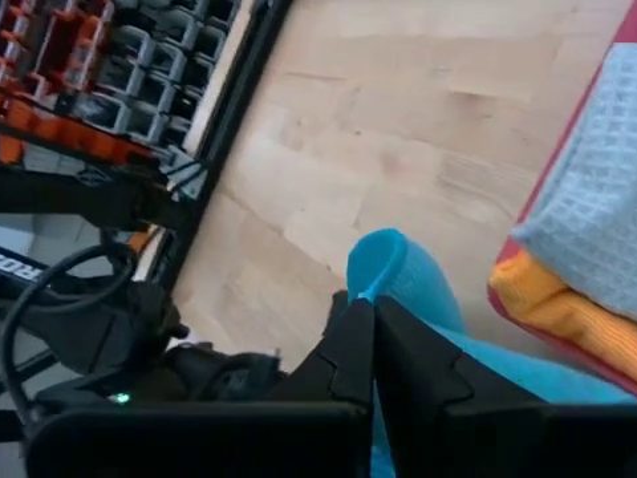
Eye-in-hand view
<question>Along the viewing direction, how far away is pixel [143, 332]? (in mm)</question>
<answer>290 millimeters</answer>
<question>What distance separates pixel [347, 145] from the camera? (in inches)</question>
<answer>17 inches</answer>
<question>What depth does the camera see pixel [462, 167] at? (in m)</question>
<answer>0.33 meters</answer>
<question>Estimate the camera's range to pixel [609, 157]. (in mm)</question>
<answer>179 millimeters</answer>
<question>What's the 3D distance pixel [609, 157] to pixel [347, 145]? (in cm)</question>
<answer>29 centimeters</answer>
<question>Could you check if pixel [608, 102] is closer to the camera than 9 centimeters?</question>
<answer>no</answer>
